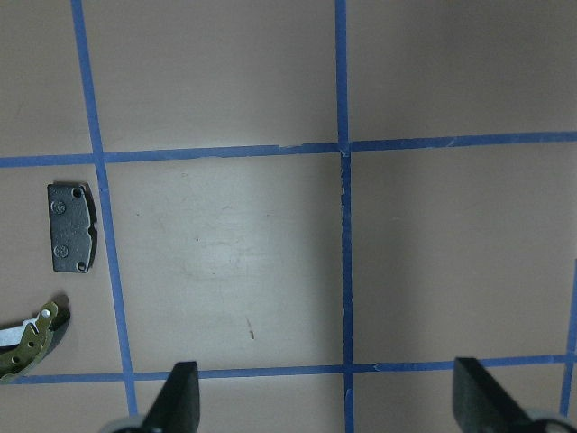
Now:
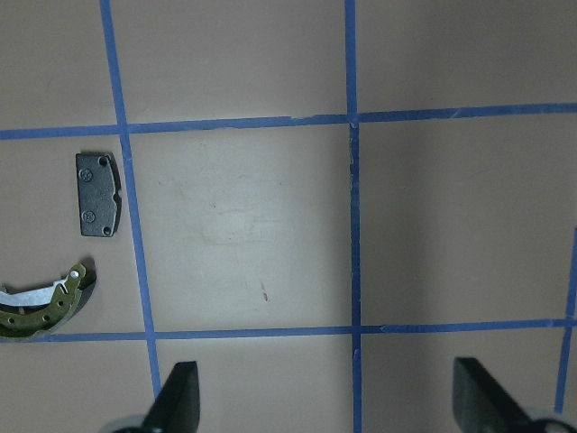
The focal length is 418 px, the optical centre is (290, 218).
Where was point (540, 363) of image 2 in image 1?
[541, 400]
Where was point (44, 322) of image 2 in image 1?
[14, 364]
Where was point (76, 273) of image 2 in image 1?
[47, 312]
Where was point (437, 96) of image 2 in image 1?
[432, 125]
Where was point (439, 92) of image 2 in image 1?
[434, 120]
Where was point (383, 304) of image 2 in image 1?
[377, 341]
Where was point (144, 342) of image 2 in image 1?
[122, 383]
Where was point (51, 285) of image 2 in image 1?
[21, 324]
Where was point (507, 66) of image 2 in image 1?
[504, 93]
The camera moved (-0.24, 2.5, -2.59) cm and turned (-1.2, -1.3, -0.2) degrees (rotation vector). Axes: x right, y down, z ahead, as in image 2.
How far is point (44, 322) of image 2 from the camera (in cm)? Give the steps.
Match in image 1: (14, 364)
Lens distortion: small
Corrected for the turn = (14, 364) rotated by (1.2, 1.3, 0.2) degrees = (29, 351)
Disparity in y = 351 - 322 = 29 px
Pixels from centre = 351 - 218 = 133 px
Depth = (focal length × move down - pixels from centre × move ahead) / disparity = (418 × 2.5 - 133 × (-2.59)) / 29 = (1045 - (-344.47)) / 29 = 1389.47 / 29 = 47.9 cm
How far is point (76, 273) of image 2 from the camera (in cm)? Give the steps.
Match in image 1: (47, 312)
Lens distortion: small
Corrected for the turn = (47, 312) rotated by (1.2, 1.3, 0.2) degrees = (60, 301)
Disparity in y = 301 - 273 = 28 px
Pixels from centre = 301 - 218 = 83 px
Depth = (focal length × move down - pixels from centre × move ahead) / disparity = (418 × 2.5 - 83 × (-2.59)) / 28 = (1045 - (-214.97)) / 28 = 1259.97 / 28 = 45.0 cm
